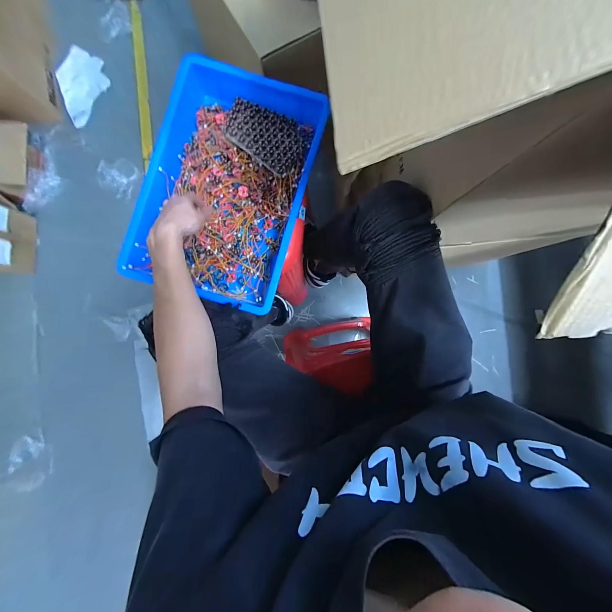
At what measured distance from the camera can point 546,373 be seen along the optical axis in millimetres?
1063

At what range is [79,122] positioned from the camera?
0.998 metres

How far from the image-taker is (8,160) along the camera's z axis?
89.3 centimetres

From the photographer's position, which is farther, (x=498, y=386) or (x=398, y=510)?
(x=498, y=386)

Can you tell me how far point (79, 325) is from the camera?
1.269 m

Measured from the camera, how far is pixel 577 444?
220 millimetres

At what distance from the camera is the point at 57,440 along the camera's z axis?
1.153 metres

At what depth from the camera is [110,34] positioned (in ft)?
3.353

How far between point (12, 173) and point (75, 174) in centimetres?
24.2

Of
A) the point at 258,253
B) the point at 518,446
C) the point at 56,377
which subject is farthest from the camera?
the point at 56,377

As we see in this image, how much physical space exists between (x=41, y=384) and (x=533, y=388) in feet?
6.447

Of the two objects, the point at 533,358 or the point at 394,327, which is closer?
the point at 394,327

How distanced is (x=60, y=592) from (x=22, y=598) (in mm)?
139

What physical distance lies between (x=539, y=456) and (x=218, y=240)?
0.564 m

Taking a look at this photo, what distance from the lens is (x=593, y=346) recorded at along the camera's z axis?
1.017m

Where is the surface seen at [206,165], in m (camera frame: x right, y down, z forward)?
(-0.208, -0.294, 0.557)

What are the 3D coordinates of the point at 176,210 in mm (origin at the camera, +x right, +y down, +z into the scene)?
(-203, -150, 417)

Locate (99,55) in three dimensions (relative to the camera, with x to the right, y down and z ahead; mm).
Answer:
(-797, -966, 1030)

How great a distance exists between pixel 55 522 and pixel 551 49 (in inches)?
72.31

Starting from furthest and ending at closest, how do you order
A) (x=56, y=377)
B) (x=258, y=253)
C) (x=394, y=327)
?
(x=56, y=377)
(x=258, y=253)
(x=394, y=327)

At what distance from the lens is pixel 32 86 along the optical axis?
3.042 ft

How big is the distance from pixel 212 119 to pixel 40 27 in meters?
1.035

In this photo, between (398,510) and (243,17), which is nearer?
(398,510)
